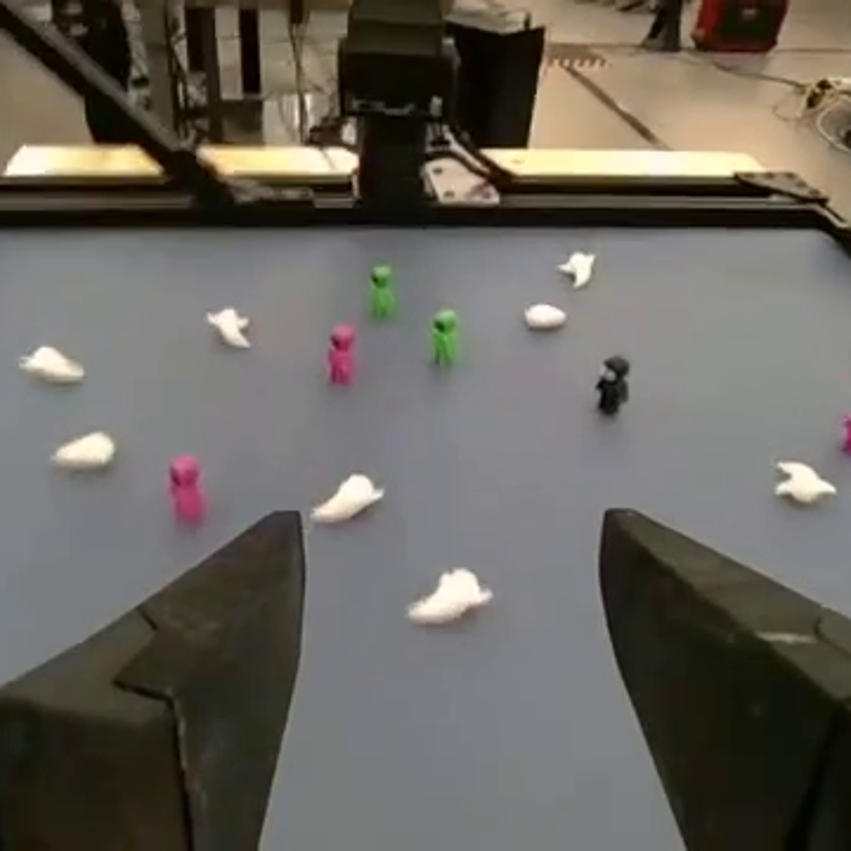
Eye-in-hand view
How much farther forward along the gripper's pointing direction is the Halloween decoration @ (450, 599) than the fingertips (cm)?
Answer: 17.8 cm.
